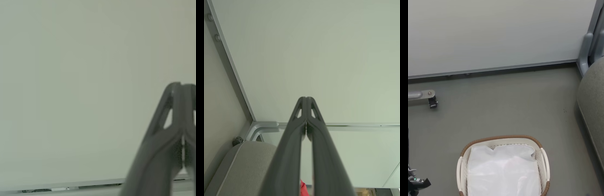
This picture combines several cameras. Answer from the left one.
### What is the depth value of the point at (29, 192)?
111.6 cm

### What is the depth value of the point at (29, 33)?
77.3 cm

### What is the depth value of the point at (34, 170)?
106.8 cm

